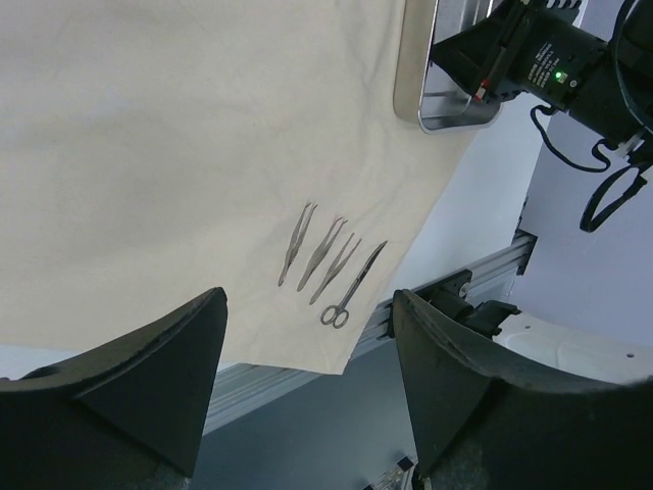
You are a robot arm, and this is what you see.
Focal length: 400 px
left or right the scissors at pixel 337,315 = Right.
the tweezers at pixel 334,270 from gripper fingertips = 35 cm.
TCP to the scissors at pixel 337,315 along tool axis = 19 cm.
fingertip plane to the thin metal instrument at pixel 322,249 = 21 cm.
